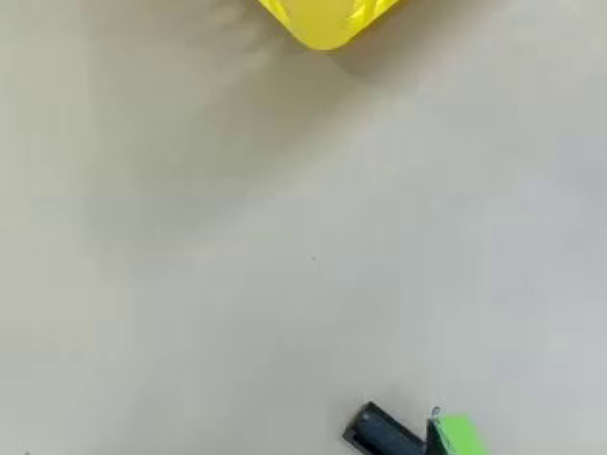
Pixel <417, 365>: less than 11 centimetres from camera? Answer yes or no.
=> No.
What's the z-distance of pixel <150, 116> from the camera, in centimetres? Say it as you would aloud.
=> Twenty-six centimetres.
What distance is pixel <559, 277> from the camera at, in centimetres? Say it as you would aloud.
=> Twenty-four centimetres.
